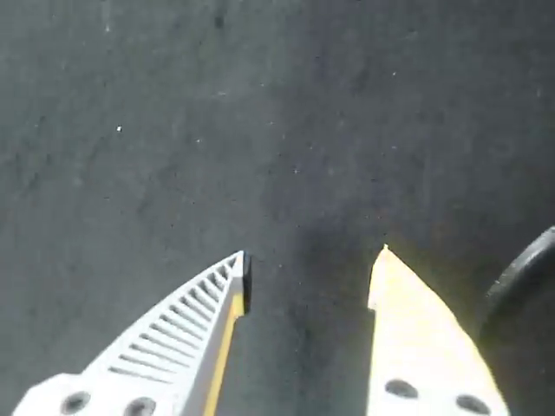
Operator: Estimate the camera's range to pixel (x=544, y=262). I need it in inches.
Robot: 4.8
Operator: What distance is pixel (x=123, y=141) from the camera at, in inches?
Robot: 6.6
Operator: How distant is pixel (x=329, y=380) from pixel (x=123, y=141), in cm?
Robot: 12.4
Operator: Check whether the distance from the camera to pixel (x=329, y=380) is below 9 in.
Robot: Yes.
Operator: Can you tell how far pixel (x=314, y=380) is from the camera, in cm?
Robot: 13.9
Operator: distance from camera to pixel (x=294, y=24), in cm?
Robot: 14.9
